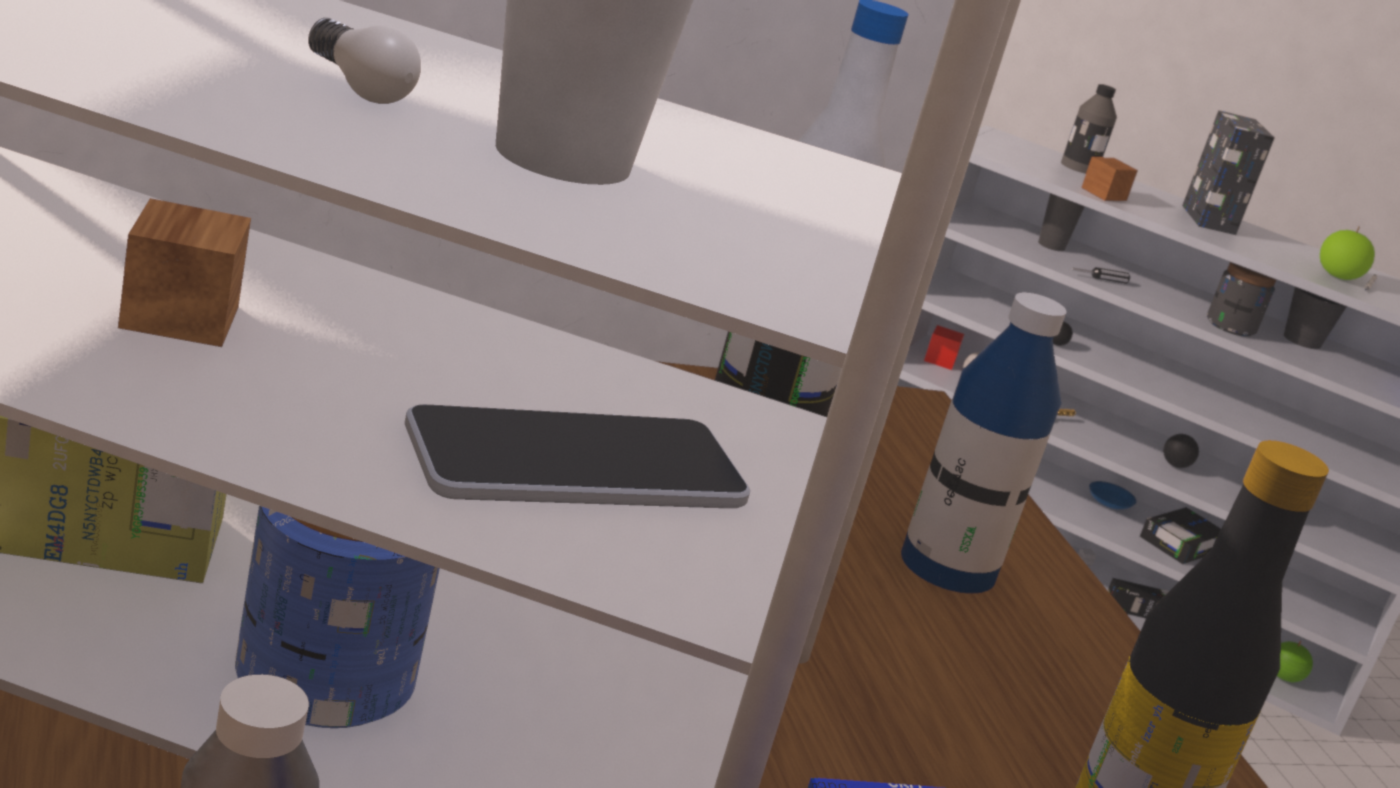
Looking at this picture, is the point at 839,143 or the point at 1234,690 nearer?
the point at 1234,690

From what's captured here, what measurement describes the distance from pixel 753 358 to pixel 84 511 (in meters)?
0.414

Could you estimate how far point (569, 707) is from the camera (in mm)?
829

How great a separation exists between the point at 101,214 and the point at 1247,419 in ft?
7.207

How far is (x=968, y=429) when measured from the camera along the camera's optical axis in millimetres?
998

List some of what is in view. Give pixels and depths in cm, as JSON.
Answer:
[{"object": "bottle", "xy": [988, 453], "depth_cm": 99.5}, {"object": "bulb", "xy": [369, 58], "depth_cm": 70.4}]

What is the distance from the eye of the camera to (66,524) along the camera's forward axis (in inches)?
32.49

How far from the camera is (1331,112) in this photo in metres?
3.227

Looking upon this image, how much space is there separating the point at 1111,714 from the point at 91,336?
48.4 centimetres

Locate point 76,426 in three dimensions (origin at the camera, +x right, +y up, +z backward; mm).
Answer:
(-249, -13, -694)

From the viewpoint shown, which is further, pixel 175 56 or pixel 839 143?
pixel 839 143

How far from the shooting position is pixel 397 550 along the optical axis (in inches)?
26.66

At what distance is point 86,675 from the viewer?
0.765 meters

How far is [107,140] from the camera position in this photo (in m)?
1.214

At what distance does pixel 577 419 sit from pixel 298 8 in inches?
9.44

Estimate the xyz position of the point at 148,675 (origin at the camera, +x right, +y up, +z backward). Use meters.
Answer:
(-0.246, -0.126, -0.775)

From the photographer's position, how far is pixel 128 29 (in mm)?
734

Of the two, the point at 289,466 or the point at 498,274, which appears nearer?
the point at 289,466
